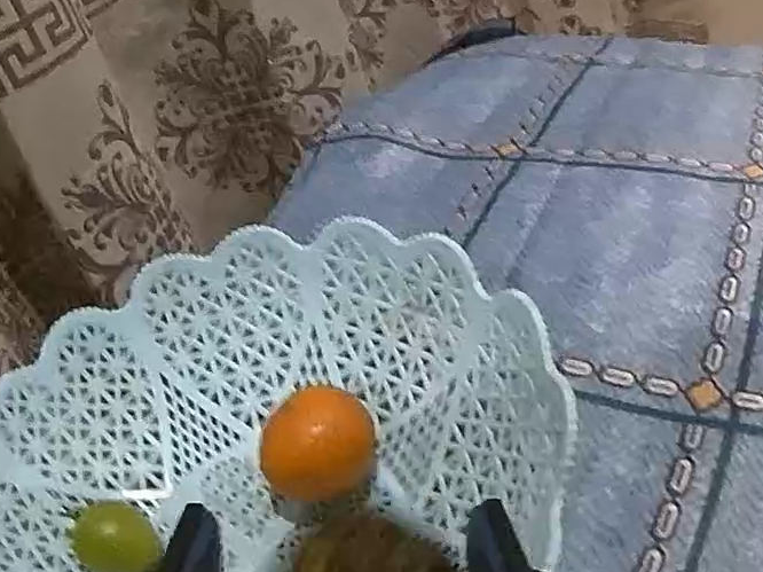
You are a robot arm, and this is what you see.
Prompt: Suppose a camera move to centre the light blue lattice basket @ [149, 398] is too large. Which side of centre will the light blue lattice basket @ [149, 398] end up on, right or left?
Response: Right

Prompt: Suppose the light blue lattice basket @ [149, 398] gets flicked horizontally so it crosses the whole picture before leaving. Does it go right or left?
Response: Right

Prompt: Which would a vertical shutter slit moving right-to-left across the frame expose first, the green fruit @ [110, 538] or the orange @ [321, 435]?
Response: The orange

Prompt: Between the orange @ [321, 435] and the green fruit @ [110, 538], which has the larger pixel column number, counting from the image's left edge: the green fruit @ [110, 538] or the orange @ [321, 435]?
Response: The orange

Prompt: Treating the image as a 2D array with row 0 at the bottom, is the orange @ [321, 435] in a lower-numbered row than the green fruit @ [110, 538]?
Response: No

